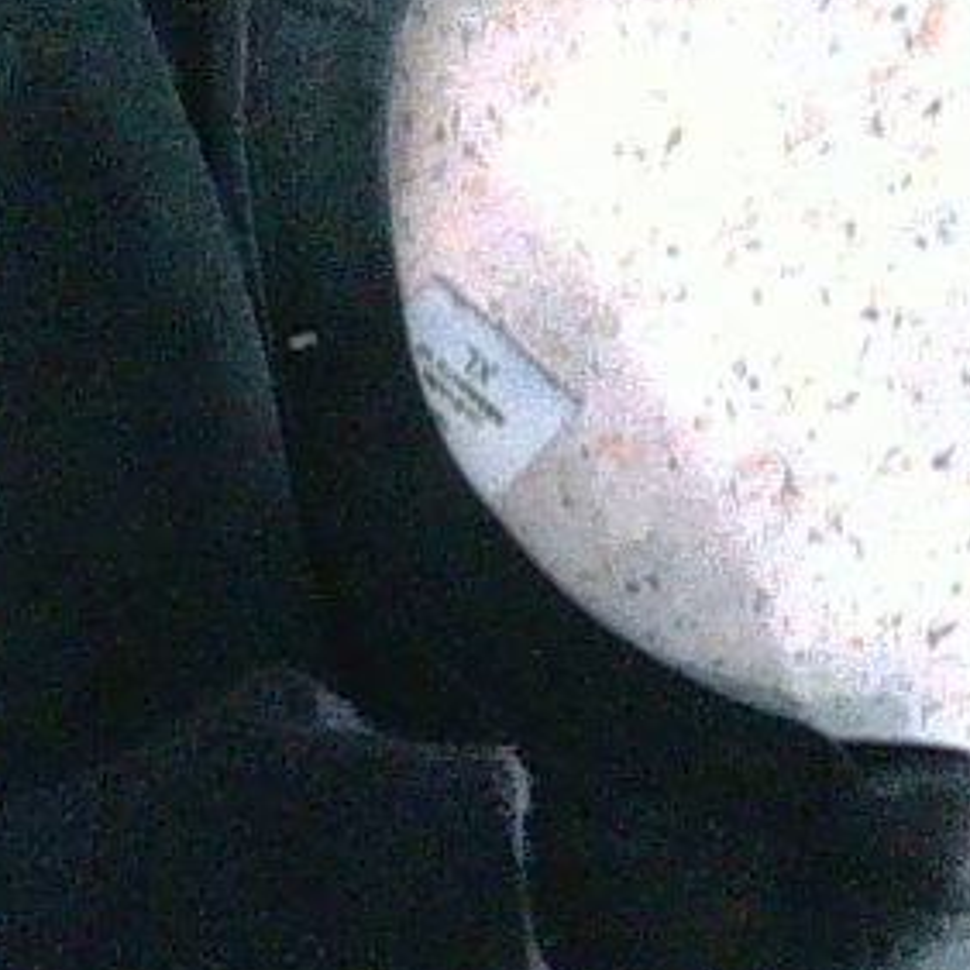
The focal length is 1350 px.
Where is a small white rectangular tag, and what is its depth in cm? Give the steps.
Location: (490, 383)
Edge pixels: (410, 328), (539, 457)
Apparent size = sqrt((539 - 410)**2 + (457 - 328)**2) = 182 px
Physical size ~ 2.8 cm
Depth = focal length * physical size / apparent size = 1350 * 2.8 / 182 = 20.8 cm
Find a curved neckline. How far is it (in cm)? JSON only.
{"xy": [373, 562], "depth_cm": 20.7}
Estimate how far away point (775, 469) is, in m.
0.200
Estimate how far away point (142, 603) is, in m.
0.210
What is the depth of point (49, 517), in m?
0.212
